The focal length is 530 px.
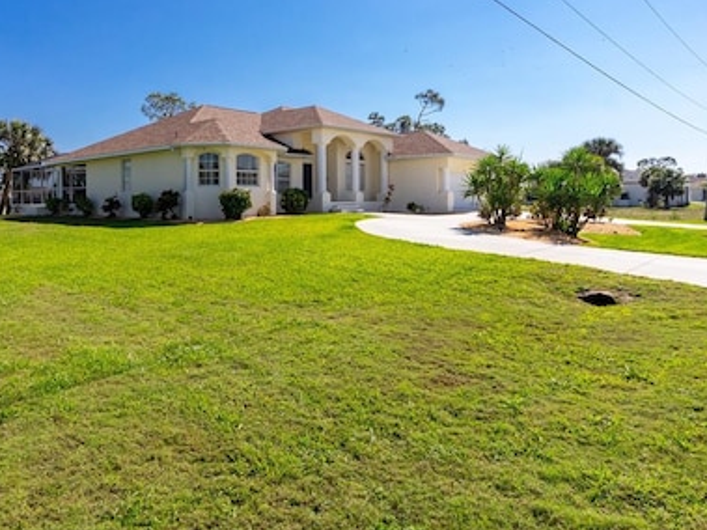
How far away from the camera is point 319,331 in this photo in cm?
691

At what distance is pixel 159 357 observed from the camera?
19.3 feet

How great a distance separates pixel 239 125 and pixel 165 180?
205 inches

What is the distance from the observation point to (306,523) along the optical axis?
341 centimetres

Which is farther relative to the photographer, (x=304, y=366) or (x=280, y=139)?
(x=280, y=139)

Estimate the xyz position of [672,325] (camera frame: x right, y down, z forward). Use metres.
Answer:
(3.95, 0.74, 7.57)

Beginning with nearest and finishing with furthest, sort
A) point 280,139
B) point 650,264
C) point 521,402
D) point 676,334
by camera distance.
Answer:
point 521,402 → point 676,334 → point 650,264 → point 280,139

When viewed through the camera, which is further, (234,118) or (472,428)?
(234,118)

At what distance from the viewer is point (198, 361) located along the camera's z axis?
5.81m

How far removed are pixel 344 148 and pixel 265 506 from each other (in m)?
27.0

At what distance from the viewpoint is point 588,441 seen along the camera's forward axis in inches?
182

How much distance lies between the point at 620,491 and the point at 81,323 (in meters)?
6.50

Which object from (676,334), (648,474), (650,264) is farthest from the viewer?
(650,264)

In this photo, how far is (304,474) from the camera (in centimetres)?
388

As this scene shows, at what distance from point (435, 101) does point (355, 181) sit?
131 ft

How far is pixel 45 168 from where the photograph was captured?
31.3m

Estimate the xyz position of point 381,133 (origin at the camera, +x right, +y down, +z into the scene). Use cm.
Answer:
(141, -754, 3046)

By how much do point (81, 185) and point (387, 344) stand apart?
28.2 meters

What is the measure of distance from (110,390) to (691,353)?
6.23m

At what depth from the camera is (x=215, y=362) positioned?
5776 mm

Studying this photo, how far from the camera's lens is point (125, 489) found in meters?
3.51

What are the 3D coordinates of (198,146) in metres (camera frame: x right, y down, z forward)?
(-6.89, -5.26, 22.32)

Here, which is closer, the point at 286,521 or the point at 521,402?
the point at 286,521
